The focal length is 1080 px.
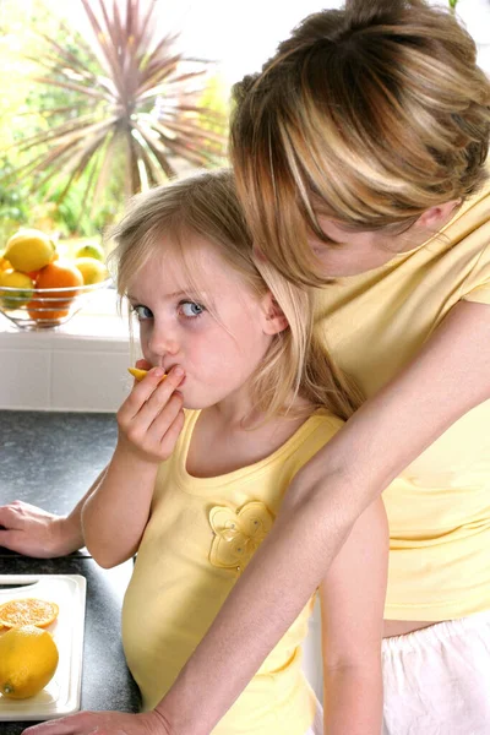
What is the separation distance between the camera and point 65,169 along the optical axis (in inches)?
96.7

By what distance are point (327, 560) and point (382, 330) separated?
34cm

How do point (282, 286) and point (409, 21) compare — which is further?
point (282, 286)

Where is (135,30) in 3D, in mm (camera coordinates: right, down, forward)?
(-243, -749, 2398)

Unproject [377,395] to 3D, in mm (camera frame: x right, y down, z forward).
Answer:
(134, 28, 1090)

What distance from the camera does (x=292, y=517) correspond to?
106 centimetres

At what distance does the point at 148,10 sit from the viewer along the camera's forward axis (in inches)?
93.9

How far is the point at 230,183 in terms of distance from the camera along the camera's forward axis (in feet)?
4.15

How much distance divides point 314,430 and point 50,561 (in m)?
0.50

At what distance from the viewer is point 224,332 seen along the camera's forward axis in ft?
3.93

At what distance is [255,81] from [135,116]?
4.76ft

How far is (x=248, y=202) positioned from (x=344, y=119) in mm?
126

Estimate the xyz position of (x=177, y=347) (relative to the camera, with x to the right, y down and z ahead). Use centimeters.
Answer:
(-8, -2, 119)

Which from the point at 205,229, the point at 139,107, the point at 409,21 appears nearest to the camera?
the point at 409,21

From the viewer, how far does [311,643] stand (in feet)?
4.25

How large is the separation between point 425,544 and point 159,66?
149cm

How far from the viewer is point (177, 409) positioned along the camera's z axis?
1.20 metres

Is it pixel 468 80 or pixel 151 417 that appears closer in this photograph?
pixel 468 80

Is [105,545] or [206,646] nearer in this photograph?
[206,646]

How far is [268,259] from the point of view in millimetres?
1088

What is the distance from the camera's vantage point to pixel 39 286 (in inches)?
86.3

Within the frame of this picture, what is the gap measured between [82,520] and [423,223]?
1.90ft

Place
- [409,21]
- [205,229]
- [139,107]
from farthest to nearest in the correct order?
[139,107] → [205,229] → [409,21]
